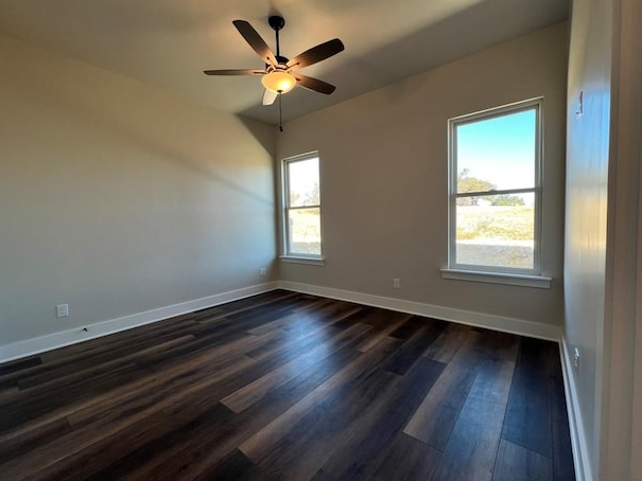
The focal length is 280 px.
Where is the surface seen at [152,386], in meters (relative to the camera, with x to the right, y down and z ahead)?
(-1.24, 1.07, 2.08)

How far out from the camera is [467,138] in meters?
3.01

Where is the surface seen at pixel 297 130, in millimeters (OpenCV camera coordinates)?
(-377, -1794, 4504)

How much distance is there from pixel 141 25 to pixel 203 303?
10.4 feet

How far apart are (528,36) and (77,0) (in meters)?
3.78

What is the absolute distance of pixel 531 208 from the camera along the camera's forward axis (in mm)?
2658

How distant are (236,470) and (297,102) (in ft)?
13.2

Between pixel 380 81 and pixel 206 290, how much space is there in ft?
11.9

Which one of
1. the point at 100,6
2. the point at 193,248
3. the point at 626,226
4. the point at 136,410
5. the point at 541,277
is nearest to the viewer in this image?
the point at 626,226

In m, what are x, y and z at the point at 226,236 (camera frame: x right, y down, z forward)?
(-1.43, -0.06, 4.25)

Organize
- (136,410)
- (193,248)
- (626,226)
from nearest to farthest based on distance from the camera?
(626,226) < (136,410) < (193,248)

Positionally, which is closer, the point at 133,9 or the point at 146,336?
the point at 133,9

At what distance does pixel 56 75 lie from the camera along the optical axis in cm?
274

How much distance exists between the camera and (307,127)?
438 centimetres

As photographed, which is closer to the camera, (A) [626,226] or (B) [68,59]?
(A) [626,226]

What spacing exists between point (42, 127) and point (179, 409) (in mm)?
2935

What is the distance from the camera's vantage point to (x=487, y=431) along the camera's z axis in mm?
1544

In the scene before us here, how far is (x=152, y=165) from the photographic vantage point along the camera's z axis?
3446mm

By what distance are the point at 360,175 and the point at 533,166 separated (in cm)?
193

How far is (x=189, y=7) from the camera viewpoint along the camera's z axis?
2170 mm

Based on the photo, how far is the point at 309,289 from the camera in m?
4.60

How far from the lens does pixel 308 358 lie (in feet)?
7.93

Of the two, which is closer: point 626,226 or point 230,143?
point 626,226
